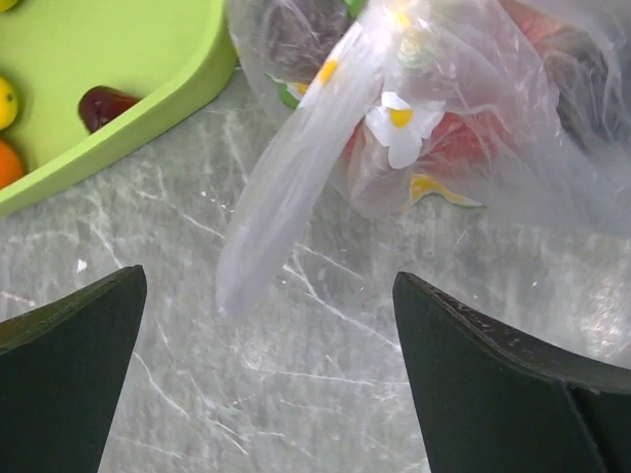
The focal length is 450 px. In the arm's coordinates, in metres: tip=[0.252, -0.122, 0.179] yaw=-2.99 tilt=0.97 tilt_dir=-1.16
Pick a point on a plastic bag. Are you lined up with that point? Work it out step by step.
Plastic bag: pixel (514, 95)
Where the gripper would land if it went straight down: (367, 263)
Offset right in the image ≈ 0.079 m
Offset up in the image ≈ 0.067 m
Image right, in the arm's axes = (cos(yaw), sin(yaw)) = (cos(-2.99), sin(-2.99)) = (-0.989, -0.151)
Image up, in the arm's axes = (-sin(yaw), cos(yaw)) = (0.151, -0.989)
Move = offset right · image right + offset up · image up = 0.079 · (-0.989, -0.151) + 0.067 · (0.151, -0.989) = (-0.068, -0.078) m
Target = tip + move = (0.252, -0.122) + (-0.068, -0.078) = (0.184, -0.200) m
Distance to move = √((-0.068)² + (-0.078)²) = 0.103 m
Lined up (within 0.02 m)? 0.103 ≥ 0.02, so no
